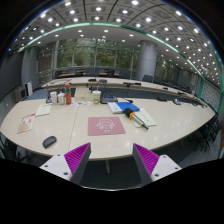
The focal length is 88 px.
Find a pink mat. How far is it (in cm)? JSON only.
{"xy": [105, 125], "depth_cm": 64.5}
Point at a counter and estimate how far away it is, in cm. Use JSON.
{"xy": [85, 112], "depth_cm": 77.4}
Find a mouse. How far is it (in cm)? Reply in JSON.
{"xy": [49, 141], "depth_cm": 40.0}
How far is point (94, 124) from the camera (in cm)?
64.3
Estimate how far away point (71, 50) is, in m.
3.944
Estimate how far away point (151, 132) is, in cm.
61.4
